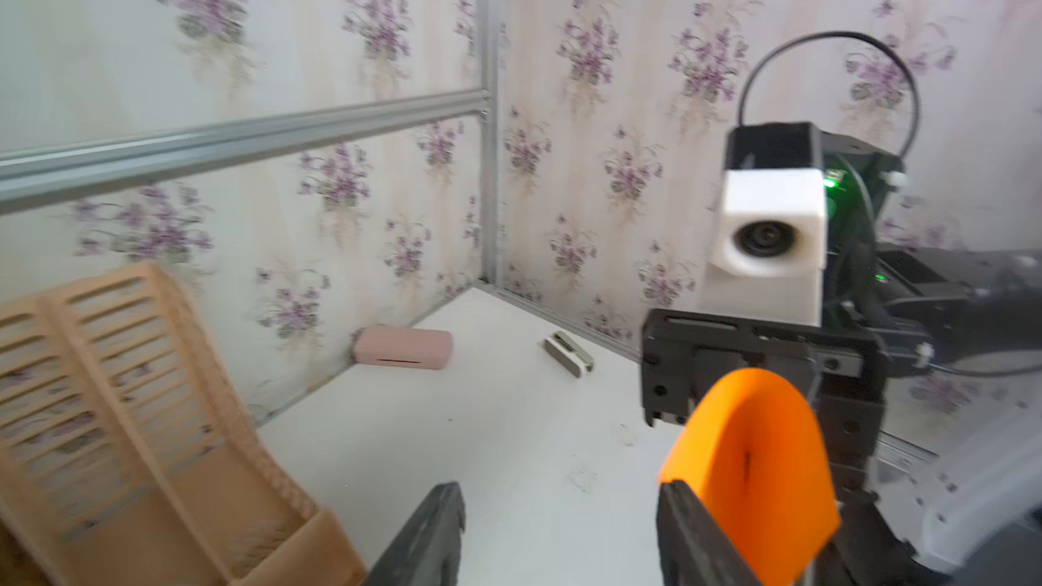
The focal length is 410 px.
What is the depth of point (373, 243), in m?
0.740
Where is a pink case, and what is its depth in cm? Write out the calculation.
Position in the image: (384, 346)
Edge pixels: (353, 343), (451, 350)
Apparent span = √((451 − 353)² + (350 − 343)²) = 98 px
Actual span ≈ 17.1 cm
Depth = focal length × actual span / apparent span = 410 × 17.1 / 98 = 71.5 cm
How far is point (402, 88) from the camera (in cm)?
69.9
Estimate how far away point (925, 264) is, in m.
0.248
